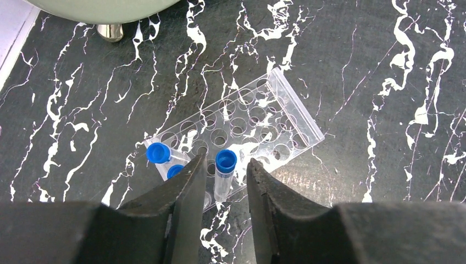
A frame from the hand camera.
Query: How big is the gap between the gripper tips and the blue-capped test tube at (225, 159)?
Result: about 0.3 centimetres
